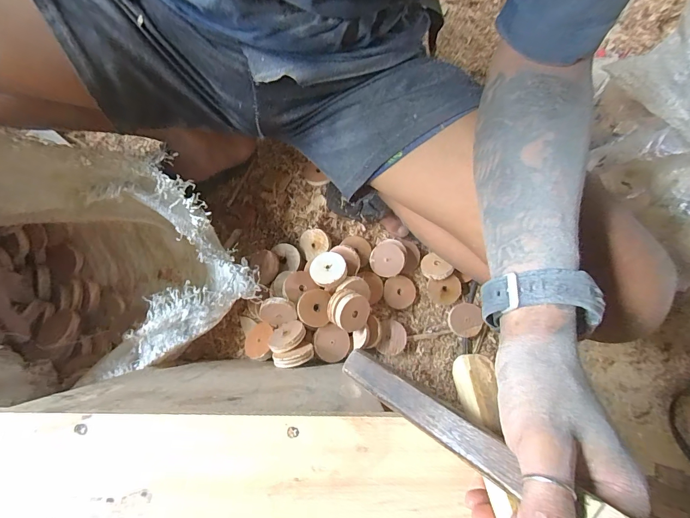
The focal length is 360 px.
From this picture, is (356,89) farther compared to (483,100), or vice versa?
(356,89)

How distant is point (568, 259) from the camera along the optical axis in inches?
8.83

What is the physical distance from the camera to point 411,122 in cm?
34.3

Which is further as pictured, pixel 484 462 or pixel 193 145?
pixel 193 145

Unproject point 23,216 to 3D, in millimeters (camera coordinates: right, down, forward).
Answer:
(-386, -51, 430)

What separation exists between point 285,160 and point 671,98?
1.695 feet

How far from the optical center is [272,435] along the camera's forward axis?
23.3 centimetres

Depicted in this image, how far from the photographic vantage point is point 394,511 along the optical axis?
228 millimetres

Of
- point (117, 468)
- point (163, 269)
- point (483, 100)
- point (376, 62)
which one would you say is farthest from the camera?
point (163, 269)

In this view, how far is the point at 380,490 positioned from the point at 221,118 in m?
0.393

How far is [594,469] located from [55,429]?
0.314 meters

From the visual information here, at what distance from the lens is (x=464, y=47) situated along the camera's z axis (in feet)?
2.238

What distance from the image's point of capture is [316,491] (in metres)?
0.229

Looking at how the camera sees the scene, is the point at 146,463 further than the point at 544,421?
Yes

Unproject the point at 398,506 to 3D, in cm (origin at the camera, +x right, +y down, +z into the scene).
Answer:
(3.4, 15.8, 22.9)

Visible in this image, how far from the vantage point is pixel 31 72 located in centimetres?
33.2

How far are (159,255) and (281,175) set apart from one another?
224mm

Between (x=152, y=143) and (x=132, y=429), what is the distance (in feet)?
1.587

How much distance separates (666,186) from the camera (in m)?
0.471

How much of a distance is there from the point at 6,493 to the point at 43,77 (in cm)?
34.7

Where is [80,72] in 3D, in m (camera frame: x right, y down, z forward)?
(-0.250, -0.177, 0.339)

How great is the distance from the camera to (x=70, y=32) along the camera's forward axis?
12.79 inches

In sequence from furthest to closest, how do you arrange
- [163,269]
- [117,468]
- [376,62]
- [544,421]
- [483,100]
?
[163,269], [376,62], [483,100], [117,468], [544,421]
